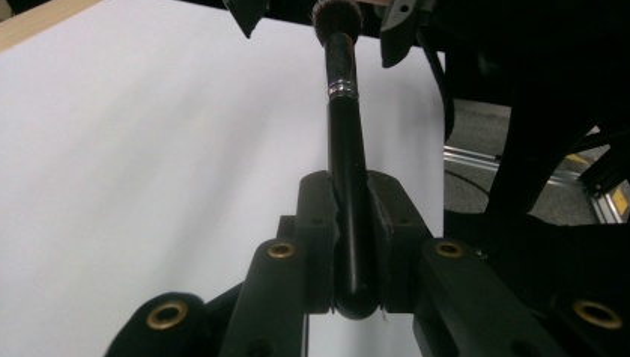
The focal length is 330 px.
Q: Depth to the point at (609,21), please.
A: 26.2 centimeters from the camera.
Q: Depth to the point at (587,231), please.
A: 32.2 centimeters from the camera.
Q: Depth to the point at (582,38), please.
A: 27.9 centimeters from the camera.
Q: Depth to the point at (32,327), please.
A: 18.7 centimeters from the camera.
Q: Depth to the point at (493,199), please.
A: 48.7 centimeters from the camera.
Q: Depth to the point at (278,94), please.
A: 35.8 centimeters from the camera.
